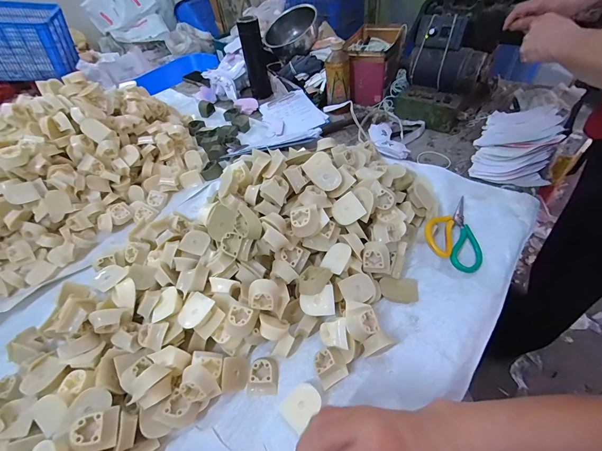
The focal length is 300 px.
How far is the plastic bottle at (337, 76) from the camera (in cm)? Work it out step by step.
Endpoints: (336, 39), (339, 104)
Real size ≈ 17.8 cm
Apparent size = √((339 − 336)² + (104 − 39)²) = 65 px
Depth = focal length × real size ÷ apparent size = 300 × 17.8 ÷ 65 = 82.2 cm
